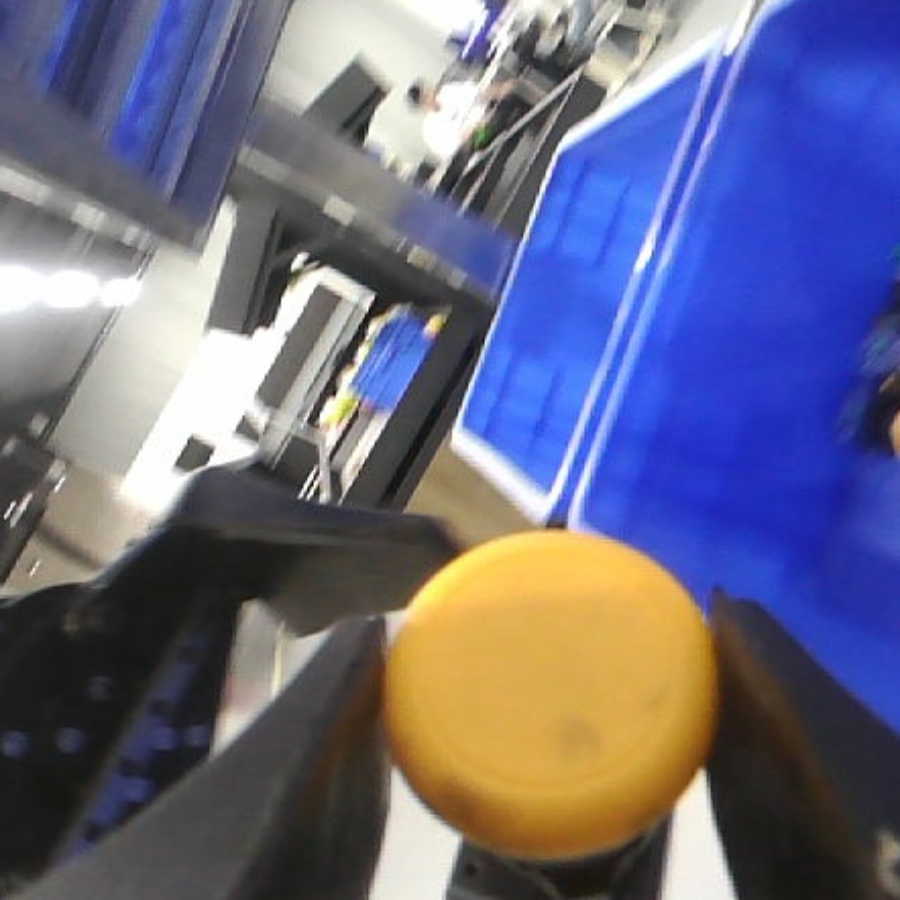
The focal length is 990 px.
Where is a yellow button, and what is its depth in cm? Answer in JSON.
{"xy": [550, 666], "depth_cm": 10.1}
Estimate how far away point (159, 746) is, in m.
0.213
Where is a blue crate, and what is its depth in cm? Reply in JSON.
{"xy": [560, 330], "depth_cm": 108.3}
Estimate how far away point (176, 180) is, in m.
0.889
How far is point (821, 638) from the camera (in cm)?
56.5
